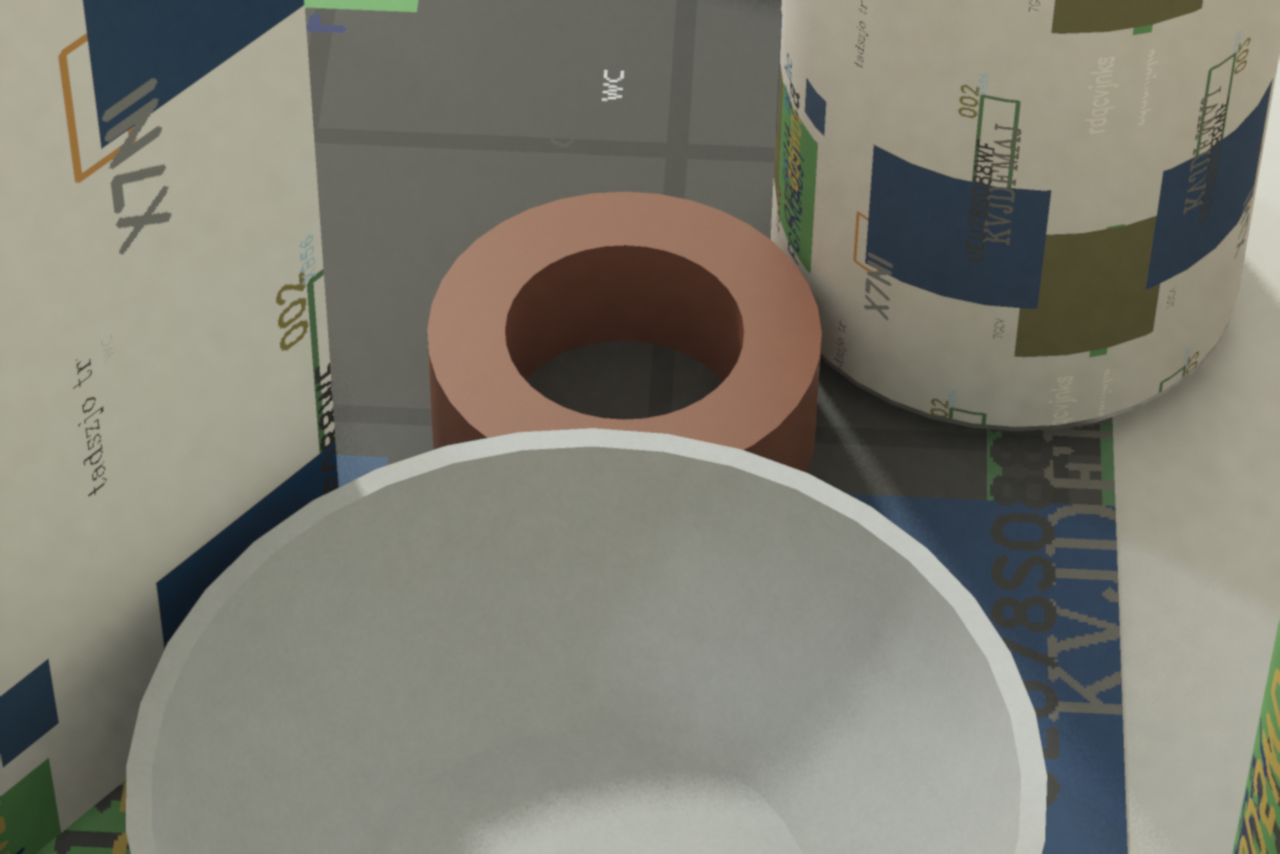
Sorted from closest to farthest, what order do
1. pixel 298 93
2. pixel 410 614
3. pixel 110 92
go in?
pixel 110 92 < pixel 298 93 < pixel 410 614

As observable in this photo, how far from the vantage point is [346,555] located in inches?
19.75

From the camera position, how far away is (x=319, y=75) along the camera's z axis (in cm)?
59.8

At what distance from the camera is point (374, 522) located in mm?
502

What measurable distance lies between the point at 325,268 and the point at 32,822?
10.7cm

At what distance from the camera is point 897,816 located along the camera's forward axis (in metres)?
0.493

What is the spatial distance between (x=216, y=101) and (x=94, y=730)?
9.1 cm

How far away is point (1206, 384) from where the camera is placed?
55.9cm

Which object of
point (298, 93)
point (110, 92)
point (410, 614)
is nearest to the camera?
point (110, 92)

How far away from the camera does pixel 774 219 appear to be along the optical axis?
1.837ft

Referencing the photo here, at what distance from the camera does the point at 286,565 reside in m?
0.496

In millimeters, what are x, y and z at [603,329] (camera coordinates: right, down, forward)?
(-5, -14, 561)

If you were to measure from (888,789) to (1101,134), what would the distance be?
8.6cm

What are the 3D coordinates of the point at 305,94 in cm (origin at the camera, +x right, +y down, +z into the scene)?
(-3.8, -3.8, 46.2)

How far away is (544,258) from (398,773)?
3.16 inches

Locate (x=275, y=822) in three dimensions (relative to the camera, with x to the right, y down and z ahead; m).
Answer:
(-0.045, 0.048, 0.492)

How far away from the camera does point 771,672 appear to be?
1.667ft

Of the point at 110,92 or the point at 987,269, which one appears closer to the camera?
the point at 110,92

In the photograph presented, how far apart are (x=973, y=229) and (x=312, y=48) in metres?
0.128

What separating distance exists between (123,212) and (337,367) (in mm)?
115

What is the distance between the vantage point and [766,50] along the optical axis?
0.603 m

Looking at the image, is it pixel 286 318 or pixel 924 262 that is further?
pixel 924 262
